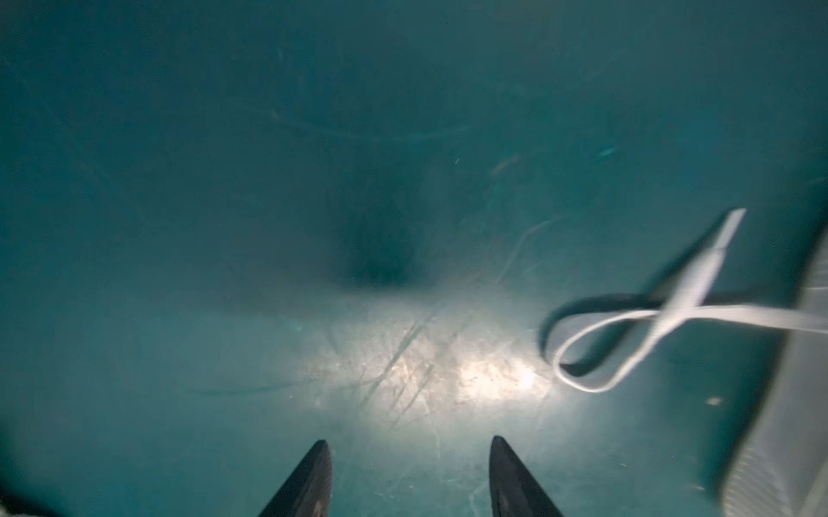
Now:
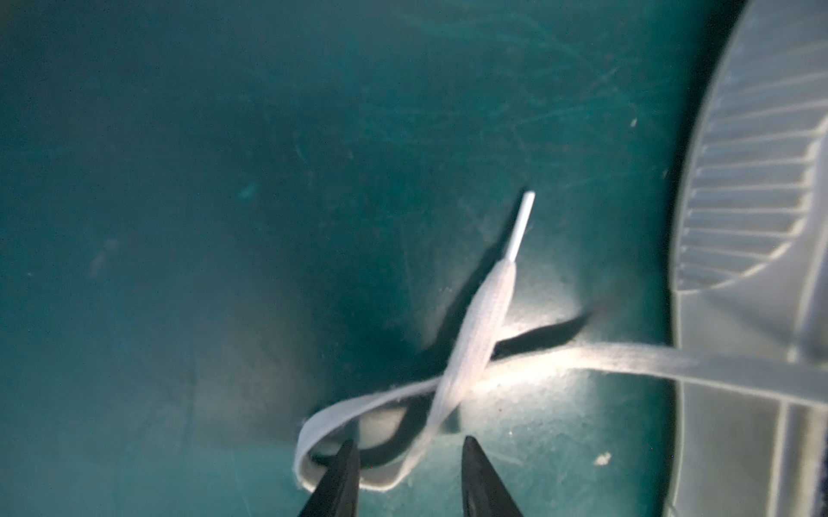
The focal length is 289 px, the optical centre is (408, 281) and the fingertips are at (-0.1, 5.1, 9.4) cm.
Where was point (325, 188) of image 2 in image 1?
[646, 164]
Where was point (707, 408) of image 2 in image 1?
[811, 371]
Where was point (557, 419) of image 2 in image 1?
[700, 362]
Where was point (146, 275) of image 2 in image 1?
[523, 184]
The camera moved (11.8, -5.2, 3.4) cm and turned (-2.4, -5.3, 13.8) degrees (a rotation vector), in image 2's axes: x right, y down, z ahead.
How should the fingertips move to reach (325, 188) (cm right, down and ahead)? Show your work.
Match in image 1: (646, 164)
Lens distortion: small
Without the rotation = (646, 164) rotated by (2.4, 5.3, -13.8) degrees = (659, 76)
Disparity in x = 659 - 325 = 334 px
Pixels from centre = 659 - 408 = 251 px
Depth = (focal length * move right - pixels from centre * move ahead) / disparity = (289 * 11.8 - 251 * 3.4) / 334 = (3410.2 - 853.4) / 334 = 2556.8 / 334 = 7.7 cm
Right of the camera ≈ -2.2 cm
Down from the camera ≈ -2.3 cm
From the fingertips = (right, down, depth) - fingertips = (-2.2, -2.3, 7.7) - (-0.1, 5.1, 9.4) = (-2.1, -7.4, -1.7) cm
Between the fingers? no
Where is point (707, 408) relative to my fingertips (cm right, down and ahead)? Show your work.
Match in image 1: (811, 371)
Lens distortion: small
Without the rotation = (811, 371) rotated by (2.4, 5.3, -13.8) degrees = (910, 255)
Disparity in x = 910 - 707 = 203 px
Pixels from centre = 910 - 408 = 502 px
Depth = (focal length * move right - pixels from centre * move ahead) / disparity = (289 * 11.8 - 502 * 3.4) / 203 = (3410.2 - 1706.8) / 203 = 1703.4 / 203 = 8.4 cm
Right of the camera ≈ 8.7 cm
Down from the camera ≈ 3.4 cm
From the fingertips = (right, down, depth) - fingertips = (8.7, 3.4, 8.4) - (-0.1, 5.1, 9.4) = (8.8, -1.7, -1.0) cm
Between the fingers? no
